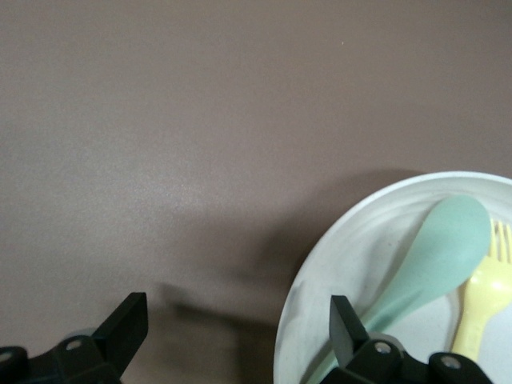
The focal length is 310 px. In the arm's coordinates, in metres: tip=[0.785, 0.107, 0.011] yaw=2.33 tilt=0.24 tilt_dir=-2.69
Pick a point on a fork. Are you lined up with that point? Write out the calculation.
Fork: at (484, 295)
Going straight down, the gripper lands at: (238, 307)
Error right in the picture ≈ 0.138 m
Error up in the picture ≈ 0.004 m
Picture right, in the arm's axes = (cos(yaw), sin(yaw)) = (cos(2.33), sin(2.33)) = (-0.688, 0.725)
Picture up, in the arm's axes = (-sin(yaw), cos(yaw)) = (-0.725, -0.688)
Move = error right · picture right + error up · picture up = 0.138 · (-0.688, 0.725) + 0.004 · (-0.725, -0.688) = (-0.098, 0.097) m
New position = tip + move = (0.785, 0.107) + (-0.098, 0.097) = (0.687, 0.204) m
Length of the move = √((-0.098)² + 0.097²) = 0.138 m
Lined up (within 0.02 m)? 0.138 ≥ 0.02, so no
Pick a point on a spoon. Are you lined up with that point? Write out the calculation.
Spoon: at (432, 255)
Going straight down, the gripper lands at: (238, 307)
Error right in the picture ≈ 0.103 m
Error up in the picture ≈ 0.028 m
Picture right, in the arm's axes = (cos(yaw), sin(yaw)) = (cos(2.33), sin(2.33)) = (-0.688, 0.725)
Picture up, in the arm's axes = (-sin(yaw), cos(yaw)) = (-0.725, -0.688)
Move = error right · picture right + error up · picture up = 0.103 · (-0.688, 0.725) + 0.028 · (-0.725, -0.688) = (-0.091, 0.055) m
New position = tip + move = (0.785, 0.107) + (-0.091, 0.055) = (0.694, 0.162) m
Length of the move = √((-0.091)² + 0.055²) = 0.106 m
Lined up (within 0.02 m)? 0.106 ≥ 0.02, so no
